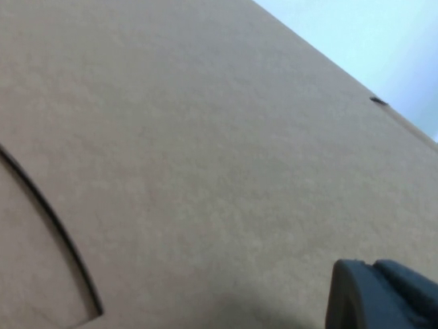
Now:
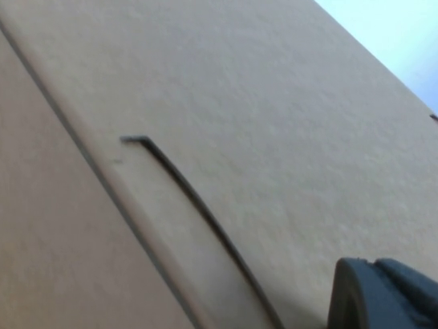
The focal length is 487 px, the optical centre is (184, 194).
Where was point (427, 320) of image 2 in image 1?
on the gripper
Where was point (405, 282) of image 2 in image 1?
on the gripper
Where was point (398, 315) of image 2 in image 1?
on the gripper
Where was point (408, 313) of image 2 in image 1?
on the gripper
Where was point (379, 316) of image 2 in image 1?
on the gripper
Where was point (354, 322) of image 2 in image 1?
on the gripper
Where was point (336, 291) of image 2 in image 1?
on the gripper
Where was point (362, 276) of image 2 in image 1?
on the gripper
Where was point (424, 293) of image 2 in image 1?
on the gripper
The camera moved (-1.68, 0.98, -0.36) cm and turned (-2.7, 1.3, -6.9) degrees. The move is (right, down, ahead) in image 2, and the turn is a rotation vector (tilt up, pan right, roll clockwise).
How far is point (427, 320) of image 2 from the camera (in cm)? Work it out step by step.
Same point in image 1: it moves with the camera, so can't triangulate
Estimated depth ≈ 8.8 cm
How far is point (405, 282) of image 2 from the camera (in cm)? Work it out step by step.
Same point in image 1: it moves with the camera, so can't triangulate
Estimated depth ≈ 9.9 cm
